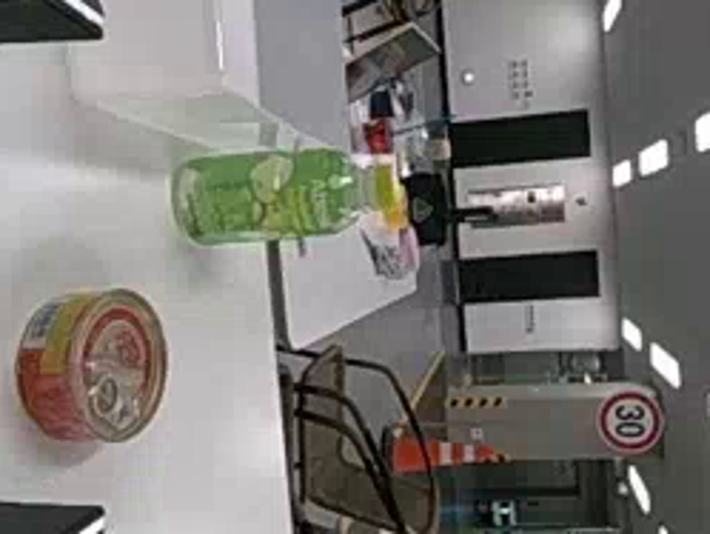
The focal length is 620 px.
**Compute the depth of point (181, 218) in camera coordinates. Roughly is fine.**
roughly 17 inches

**Is it point (523, 224) or the can @ (92, 366) that's closer to the camera?**
the can @ (92, 366)

**Is point (215, 295) less than 40 inches from the camera?**
yes

**Point (115, 84) is how far from the camera? Roughly is fine.**
roughly 13 inches

